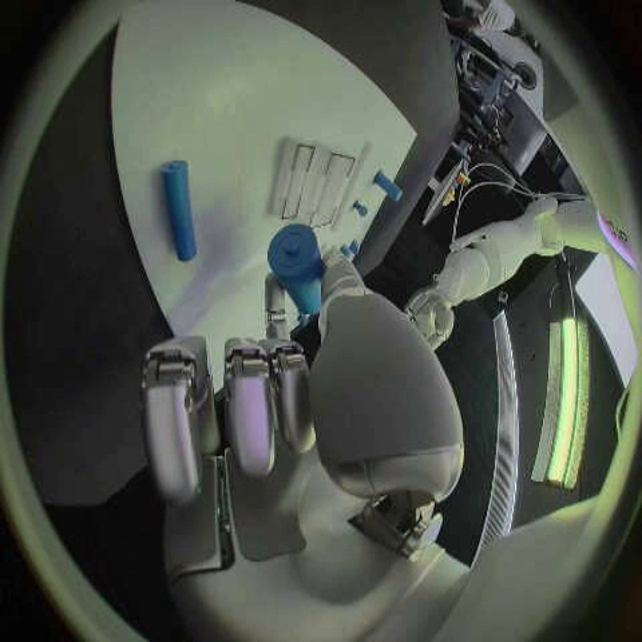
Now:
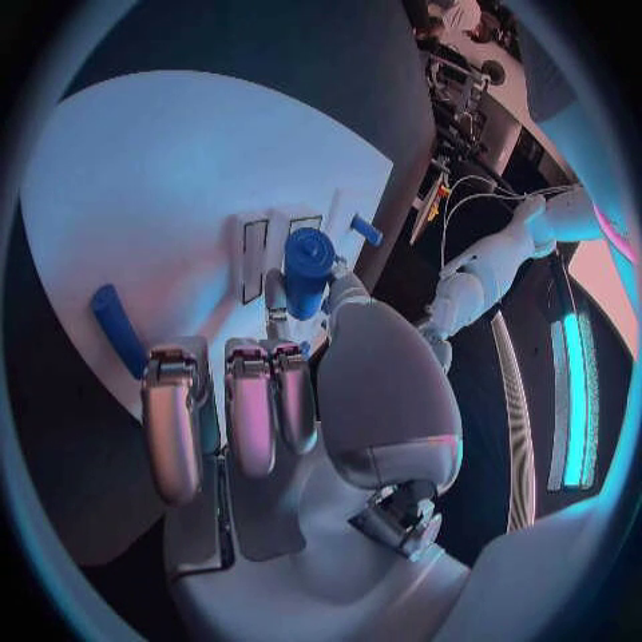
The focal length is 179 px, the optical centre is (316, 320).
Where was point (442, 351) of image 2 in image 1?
[444, 317]
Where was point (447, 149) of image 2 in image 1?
[471, 136]
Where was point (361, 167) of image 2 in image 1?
[388, 130]
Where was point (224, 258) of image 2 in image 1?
[272, 173]
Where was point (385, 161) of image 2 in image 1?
[410, 130]
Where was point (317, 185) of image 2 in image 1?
[352, 134]
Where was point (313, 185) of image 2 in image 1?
[349, 133]
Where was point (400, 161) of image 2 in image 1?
[422, 135]
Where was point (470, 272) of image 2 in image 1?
[478, 249]
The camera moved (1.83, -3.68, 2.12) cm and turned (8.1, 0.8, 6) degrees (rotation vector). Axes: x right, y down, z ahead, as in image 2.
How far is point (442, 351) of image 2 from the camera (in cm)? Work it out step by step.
Match in image 1: (444, 317)
Lens distortion: too large to triangulate
Estimated depth: about 29.6 cm
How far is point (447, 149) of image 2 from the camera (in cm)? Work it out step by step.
Match in image 1: (471, 136)
Lens distortion: too large to triangulate
Estimated depth: about 40.4 cm
